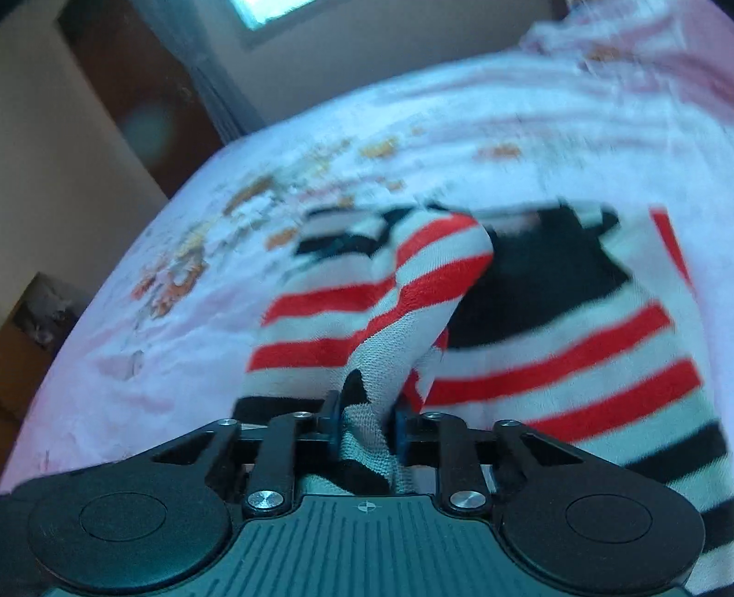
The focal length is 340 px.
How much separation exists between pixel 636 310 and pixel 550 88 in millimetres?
486

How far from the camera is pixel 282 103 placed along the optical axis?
1653 mm

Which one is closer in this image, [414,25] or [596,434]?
[596,434]

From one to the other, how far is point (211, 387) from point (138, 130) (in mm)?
2560

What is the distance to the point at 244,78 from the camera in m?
1.566

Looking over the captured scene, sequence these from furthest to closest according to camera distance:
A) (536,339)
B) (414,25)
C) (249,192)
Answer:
(414,25)
(249,192)
(536,339)

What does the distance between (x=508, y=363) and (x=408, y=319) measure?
72 millimetres

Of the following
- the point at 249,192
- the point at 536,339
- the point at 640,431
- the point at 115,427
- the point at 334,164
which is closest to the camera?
the point at 640,431

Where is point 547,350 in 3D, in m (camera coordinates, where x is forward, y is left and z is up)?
(0.162, -0.094, -0.026)

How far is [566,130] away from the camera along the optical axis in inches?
12.75

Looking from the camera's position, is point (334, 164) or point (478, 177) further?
point (334, 164)

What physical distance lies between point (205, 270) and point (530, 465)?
468 millimetres

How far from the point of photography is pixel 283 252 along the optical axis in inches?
14.59

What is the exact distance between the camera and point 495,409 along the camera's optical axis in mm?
159

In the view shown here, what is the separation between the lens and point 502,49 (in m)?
1.200

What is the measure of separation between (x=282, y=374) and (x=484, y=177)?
0.272 metres

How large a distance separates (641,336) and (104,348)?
672mm

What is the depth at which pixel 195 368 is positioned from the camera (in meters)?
0.302

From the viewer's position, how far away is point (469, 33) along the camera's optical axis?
119.1 centimetres

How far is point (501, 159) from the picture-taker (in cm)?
33.0

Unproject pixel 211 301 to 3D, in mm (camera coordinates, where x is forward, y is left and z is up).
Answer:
(375, 181, -2)

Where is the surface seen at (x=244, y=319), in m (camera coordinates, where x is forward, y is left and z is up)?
(0.320, 0.118, -0.020)

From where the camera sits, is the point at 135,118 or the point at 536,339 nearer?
the point at 536,339
